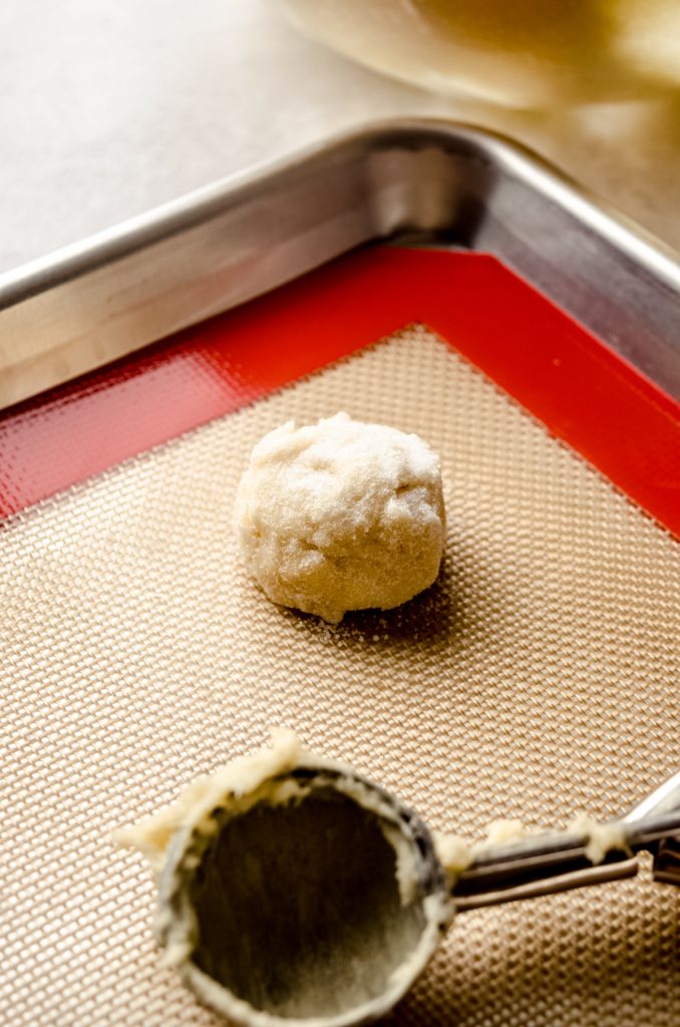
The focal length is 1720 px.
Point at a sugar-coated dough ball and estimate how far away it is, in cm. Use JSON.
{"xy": [342, 517], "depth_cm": 31.8}
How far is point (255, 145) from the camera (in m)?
0.425
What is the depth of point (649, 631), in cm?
32.8
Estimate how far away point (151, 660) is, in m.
0.321
